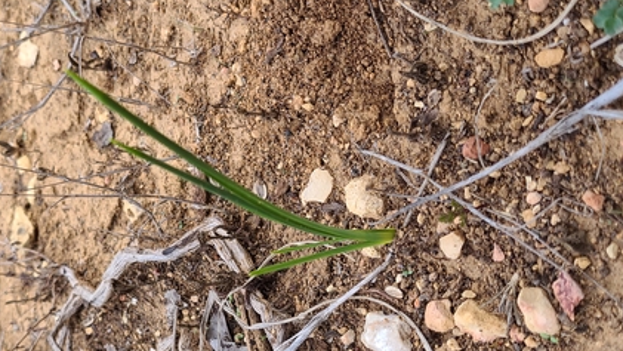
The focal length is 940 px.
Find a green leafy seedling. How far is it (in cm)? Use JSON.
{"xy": [244, 196], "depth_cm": 36.8}
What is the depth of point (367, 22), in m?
0.434
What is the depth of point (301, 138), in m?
0.453
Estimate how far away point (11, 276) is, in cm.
58.6
